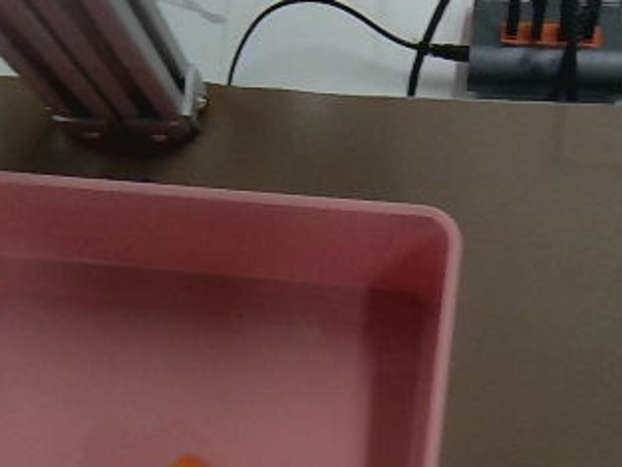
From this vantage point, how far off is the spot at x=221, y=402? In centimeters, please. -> Looks like 42 cm.
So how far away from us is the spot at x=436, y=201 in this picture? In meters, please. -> 0.44 m.
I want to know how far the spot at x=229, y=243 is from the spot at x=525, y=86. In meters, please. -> About 0.23 m apart.
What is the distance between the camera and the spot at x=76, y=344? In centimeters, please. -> Its depth is about 44 cm.
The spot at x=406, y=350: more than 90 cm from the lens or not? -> No
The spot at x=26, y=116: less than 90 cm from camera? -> Yes
